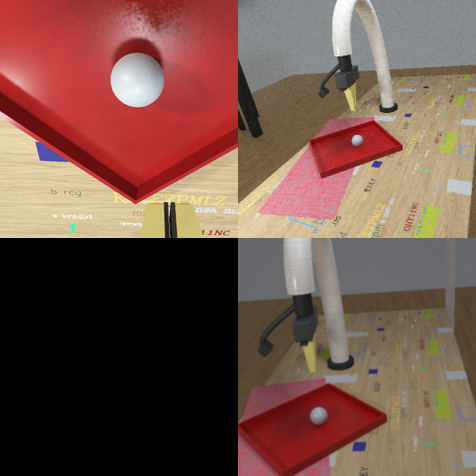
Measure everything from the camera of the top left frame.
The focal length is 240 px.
Q: How far do the fingertips need to slide left or right to match up with the tray? Tell me briefly.
A: It comes to 1.5 inches right.
Q: How far do the fingertips need to slide left or right to match up with the ball? Tell me briefly.
A: It comes to 0.7 inches left.
